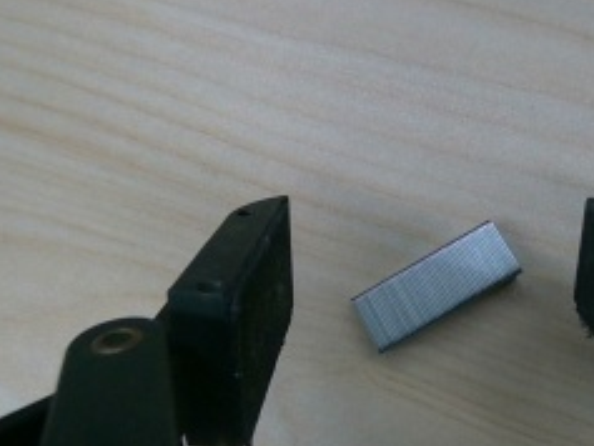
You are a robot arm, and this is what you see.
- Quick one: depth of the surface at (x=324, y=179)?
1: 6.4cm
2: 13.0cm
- 2: 13.0cm
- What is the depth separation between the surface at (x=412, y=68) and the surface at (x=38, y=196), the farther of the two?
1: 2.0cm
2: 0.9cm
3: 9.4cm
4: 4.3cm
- 1: 2.0cm
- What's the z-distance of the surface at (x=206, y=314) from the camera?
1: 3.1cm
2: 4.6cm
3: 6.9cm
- 3: 6.9cm
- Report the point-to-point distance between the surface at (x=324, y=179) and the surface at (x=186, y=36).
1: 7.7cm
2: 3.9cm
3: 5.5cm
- 3: 5.5cm
